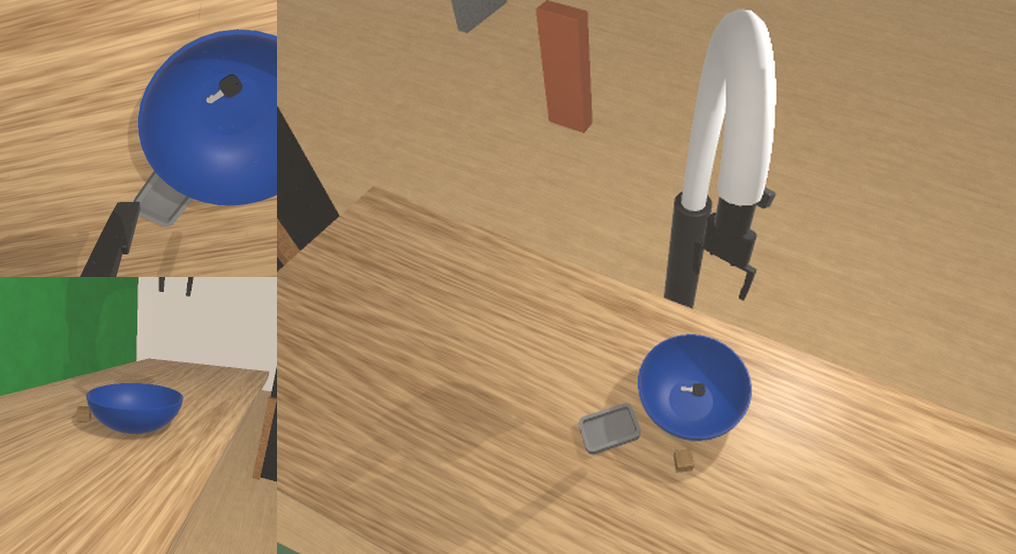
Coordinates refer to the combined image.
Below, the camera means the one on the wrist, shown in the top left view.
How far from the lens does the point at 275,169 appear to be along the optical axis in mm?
364

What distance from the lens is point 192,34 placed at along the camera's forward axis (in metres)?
0.34

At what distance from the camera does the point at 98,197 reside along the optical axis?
479 mm

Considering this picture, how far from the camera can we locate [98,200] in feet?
1.58

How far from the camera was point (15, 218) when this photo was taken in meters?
0.52

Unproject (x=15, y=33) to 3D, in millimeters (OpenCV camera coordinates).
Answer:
(-128, -113, 380)

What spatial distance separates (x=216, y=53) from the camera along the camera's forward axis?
334 mm

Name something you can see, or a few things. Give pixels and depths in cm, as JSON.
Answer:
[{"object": "tray", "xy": [161, 202], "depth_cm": 46.3}, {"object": "bowl", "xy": [241, 127], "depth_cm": 38.4}, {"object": "key", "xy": [227, 88], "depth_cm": 35.9}]

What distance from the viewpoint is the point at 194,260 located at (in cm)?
51.8

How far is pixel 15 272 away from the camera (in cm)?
58.8
